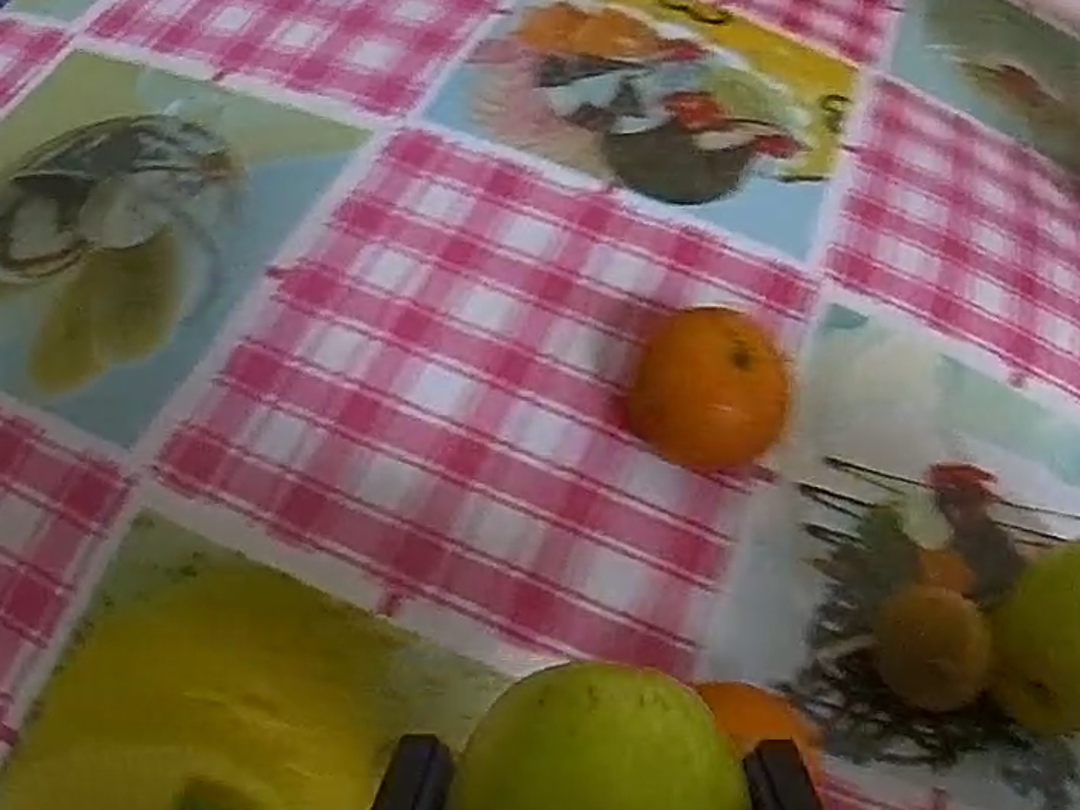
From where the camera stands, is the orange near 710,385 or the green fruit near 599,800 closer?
the green fruit

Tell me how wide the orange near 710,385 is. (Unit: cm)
roughly 3.3 centimeters

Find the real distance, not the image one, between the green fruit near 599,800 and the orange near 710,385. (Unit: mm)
roughly 114 millimeters

